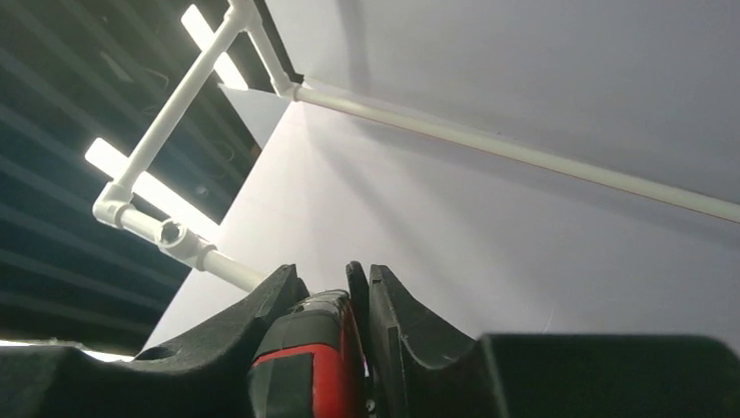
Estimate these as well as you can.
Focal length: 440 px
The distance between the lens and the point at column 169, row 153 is 85.8 in.
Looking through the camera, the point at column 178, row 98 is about 23.3 in away.
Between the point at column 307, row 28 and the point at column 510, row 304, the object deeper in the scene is the point at column 307, row 28.
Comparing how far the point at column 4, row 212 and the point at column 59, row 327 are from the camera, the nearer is the point at column 4, row 212.
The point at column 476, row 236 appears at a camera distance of 29.3 in.
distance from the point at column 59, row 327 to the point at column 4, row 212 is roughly 28.4 in
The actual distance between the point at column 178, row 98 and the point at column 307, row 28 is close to 12.5 in.
